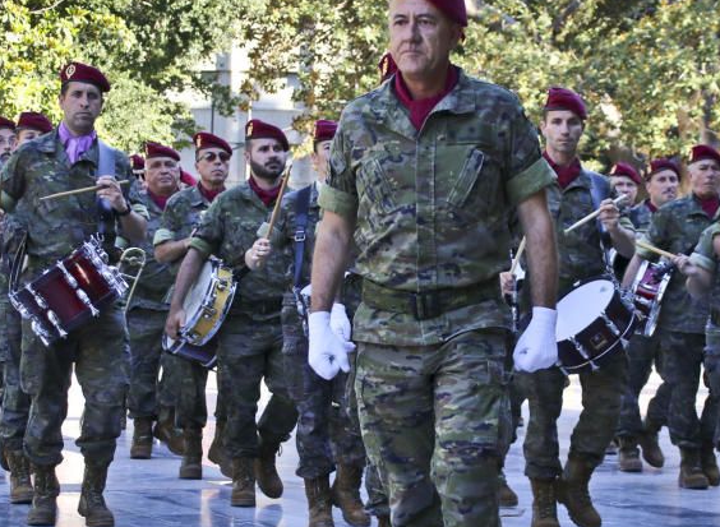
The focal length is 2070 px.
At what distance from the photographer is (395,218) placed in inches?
260

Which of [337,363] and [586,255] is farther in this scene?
[586,255]

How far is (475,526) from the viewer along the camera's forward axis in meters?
6.34

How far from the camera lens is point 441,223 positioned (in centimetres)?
655

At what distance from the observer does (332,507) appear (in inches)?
428

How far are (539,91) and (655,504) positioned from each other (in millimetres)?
23115

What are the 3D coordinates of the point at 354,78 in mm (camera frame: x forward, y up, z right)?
(39924, 3556, -109)

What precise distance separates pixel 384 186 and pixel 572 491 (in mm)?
4257

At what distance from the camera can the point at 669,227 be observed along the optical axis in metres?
12.7

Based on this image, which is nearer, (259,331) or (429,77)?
(429,77)

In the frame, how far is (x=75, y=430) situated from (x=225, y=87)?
91.2ft

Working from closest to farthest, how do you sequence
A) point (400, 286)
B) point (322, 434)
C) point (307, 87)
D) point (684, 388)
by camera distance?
point (400, 286) → point (322, 434) → point (684, 388) → point (307, 87)

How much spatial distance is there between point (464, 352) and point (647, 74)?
27512 millimetres

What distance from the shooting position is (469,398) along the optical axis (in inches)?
252

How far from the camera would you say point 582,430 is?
10.4 meters

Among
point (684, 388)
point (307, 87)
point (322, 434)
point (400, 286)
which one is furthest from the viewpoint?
point (307, 87)

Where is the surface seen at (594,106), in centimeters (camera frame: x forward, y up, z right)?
(3529, 268, 399)

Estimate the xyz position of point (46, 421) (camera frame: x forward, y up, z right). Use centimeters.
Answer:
(1051, -80, -158)

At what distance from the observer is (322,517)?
1031 cm

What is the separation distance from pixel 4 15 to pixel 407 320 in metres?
26.6

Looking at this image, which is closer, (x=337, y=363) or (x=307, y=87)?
(x=337, y=363)

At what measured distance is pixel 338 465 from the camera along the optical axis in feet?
35.2

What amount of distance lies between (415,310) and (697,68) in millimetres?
28063
